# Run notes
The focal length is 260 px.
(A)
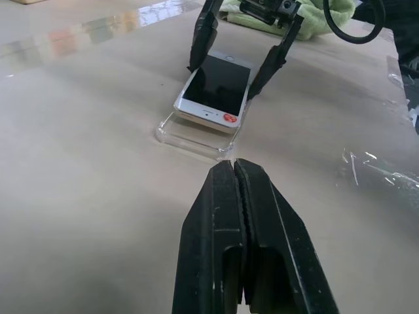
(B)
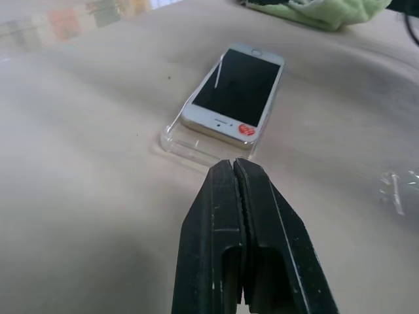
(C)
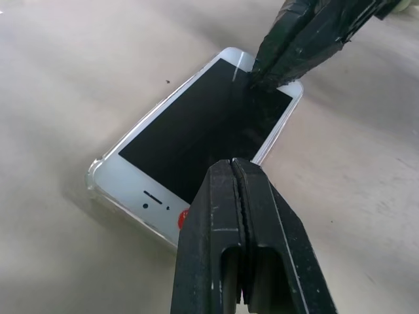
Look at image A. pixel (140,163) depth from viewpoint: 16.9 cm
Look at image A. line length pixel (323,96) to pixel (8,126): 28.3 cm
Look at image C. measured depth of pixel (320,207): 12.6 cm
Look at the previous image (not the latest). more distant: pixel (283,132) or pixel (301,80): pixel (301,80)
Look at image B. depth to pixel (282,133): 18.6 cm
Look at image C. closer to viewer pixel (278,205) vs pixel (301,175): pixel (278,205)
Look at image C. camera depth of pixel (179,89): 14.3 cm
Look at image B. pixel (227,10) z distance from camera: 35.2 cm
